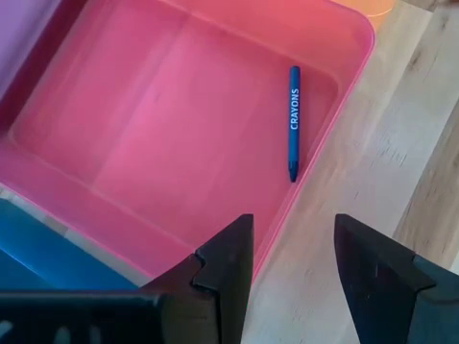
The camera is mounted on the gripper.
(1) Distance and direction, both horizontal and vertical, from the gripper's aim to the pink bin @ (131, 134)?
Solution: Left: 12 centimetres, up: 0 centimetres.
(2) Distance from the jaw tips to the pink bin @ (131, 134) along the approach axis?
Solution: Around 15 centimetres.
